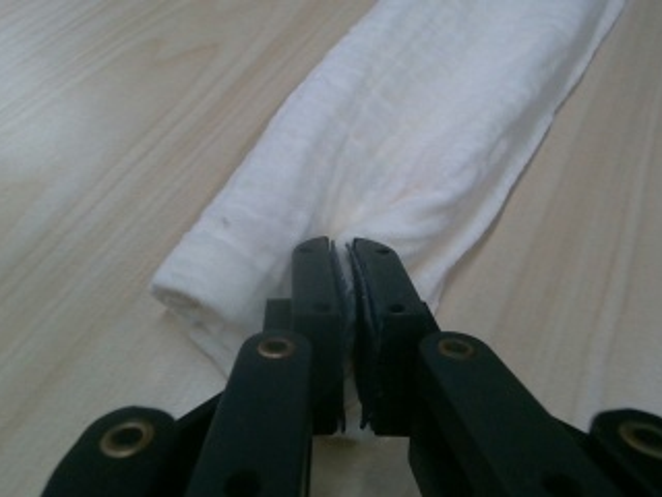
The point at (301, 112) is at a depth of 5.4 in.
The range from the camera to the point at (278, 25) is 7.0 in.
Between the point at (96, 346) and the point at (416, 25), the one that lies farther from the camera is the point at (416, 25).
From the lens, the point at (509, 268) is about 5.1 in away.
